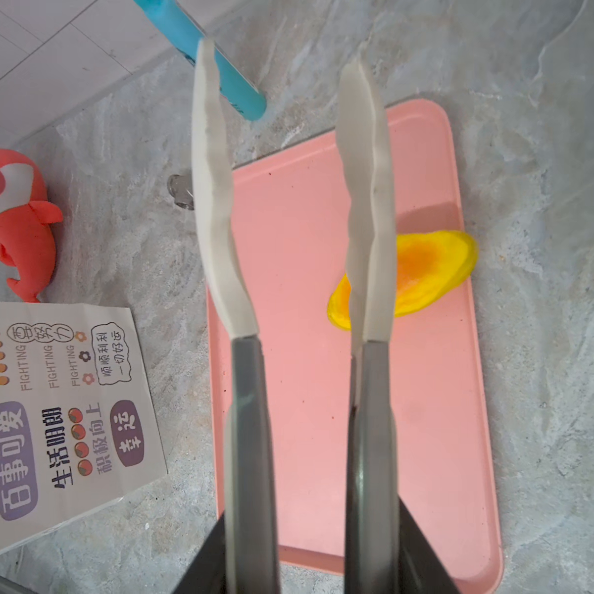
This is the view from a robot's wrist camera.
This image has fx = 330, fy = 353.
To bring the blue bottle at (174, 23) and the gripper together by moving only the gripper, which way should it go in the camera view: right or left? left
If the gripper moved a little to the left in this view, would it get closer to the blue bottle at (174, 23)? yes
